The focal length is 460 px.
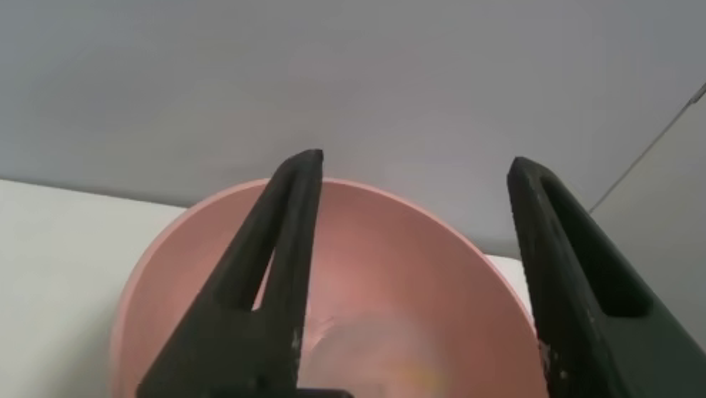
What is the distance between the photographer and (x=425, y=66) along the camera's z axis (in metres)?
0.222

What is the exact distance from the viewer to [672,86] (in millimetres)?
247

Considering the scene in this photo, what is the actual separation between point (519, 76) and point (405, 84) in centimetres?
6.0

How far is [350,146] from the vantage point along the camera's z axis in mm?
251

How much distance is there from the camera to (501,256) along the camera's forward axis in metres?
0.338

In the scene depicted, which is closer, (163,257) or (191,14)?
(163,257)

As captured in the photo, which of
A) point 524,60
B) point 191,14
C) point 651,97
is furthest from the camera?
point 651,97

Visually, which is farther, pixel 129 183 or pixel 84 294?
pixel 129 183

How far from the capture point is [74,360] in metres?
0.191

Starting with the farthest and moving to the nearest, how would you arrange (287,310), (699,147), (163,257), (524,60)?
(699,147)
(524,60)
(163,257)
(287,310)

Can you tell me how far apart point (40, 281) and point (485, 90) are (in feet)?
0.744

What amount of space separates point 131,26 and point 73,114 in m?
0.056

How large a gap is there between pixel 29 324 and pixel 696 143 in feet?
1.215

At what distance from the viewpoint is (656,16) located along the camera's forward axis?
0.709ft

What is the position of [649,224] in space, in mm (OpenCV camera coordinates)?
(221, 19, 332)

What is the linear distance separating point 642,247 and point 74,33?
0.391 m

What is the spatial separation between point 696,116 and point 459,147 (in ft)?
0.480

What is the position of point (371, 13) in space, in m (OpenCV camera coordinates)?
(0.008, -0.082, 0.202)

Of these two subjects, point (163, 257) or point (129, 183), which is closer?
point (163, 257)

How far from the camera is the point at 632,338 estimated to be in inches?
3.09

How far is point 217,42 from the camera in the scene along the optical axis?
0.666 feet

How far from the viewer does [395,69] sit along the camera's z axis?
22.2 centimetres

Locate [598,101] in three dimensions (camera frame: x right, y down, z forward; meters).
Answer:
(0.137, -0.054, 0.249)
